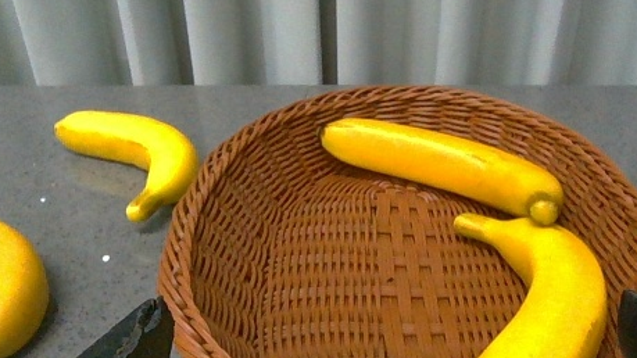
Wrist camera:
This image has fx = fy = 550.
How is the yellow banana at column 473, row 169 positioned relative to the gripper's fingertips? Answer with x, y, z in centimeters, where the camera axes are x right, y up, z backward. [8.6, 3.2, -27.2]
